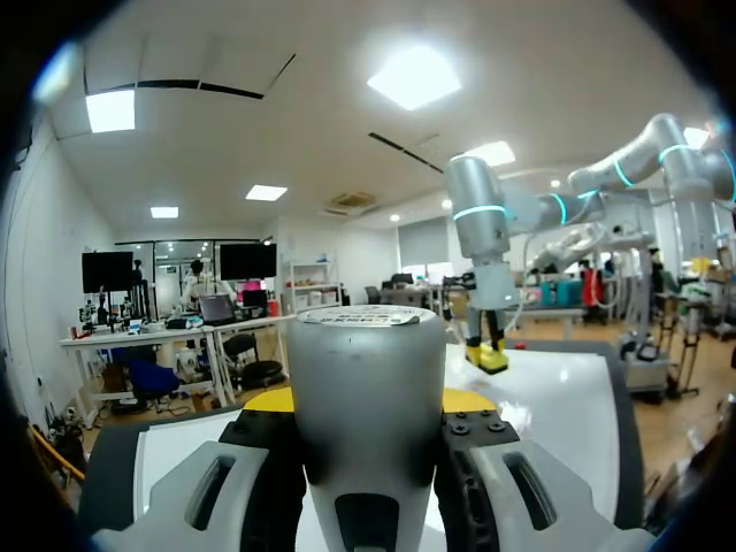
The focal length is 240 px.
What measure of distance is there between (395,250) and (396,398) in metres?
6.300

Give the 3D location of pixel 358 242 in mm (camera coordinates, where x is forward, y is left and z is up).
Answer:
(5857, 385, 1039)

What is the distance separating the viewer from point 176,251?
425.9 cm

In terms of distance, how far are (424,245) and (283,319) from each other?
4405 millimetres

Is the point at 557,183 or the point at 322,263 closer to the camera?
the point at 557,183

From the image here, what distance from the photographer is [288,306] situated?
2.151m

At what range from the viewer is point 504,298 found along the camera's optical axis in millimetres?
369

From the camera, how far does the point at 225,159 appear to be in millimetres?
2344

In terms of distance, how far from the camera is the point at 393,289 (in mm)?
5979

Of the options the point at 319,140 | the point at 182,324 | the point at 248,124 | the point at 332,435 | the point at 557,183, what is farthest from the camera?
the point at 557,183

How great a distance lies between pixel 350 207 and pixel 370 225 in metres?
1.119

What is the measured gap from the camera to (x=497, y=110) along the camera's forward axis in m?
1.815

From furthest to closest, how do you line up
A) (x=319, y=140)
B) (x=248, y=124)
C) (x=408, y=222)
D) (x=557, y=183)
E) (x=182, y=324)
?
(x=408, y=222), (x=557, y=183), (x=319, y=140), (x=248, y=124), (x=182, y=324)

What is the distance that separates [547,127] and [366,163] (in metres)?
2.510

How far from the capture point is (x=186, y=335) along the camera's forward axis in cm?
138.9

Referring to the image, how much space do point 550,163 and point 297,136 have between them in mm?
3671

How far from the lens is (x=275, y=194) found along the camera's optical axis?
377.7cm

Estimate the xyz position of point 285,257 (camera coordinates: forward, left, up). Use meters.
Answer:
(4.920, 1.874, 0.590)

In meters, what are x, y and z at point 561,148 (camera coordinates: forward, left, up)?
(2.240, -2.626, 1.905)

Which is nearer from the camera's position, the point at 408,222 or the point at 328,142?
the point at 328,142

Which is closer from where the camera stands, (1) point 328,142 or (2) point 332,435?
(2) point 332,435

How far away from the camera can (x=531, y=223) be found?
404 millimetres

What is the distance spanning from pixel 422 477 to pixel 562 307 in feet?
5.369
